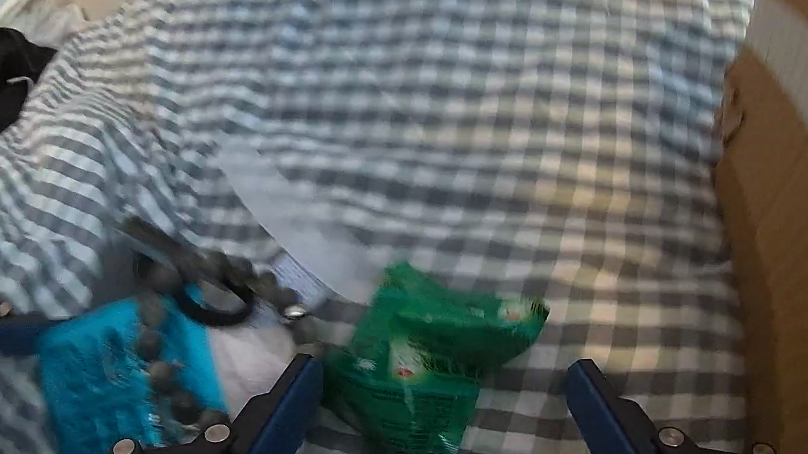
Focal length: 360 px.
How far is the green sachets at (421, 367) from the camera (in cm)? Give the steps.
True span ~ 4.7 cm
Opposite edges: (355, 325), (476, 401)
Apparent span = sqrt((476 - 355)**2 + (401 - 325)**2) = 143 px
Distance from the camera = focal length * true span / apparent span = 360 * 4.7 / 143 = 11.8 cm
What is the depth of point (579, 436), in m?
0.109
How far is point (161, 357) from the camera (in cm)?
9.2
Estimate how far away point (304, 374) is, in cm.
9.5
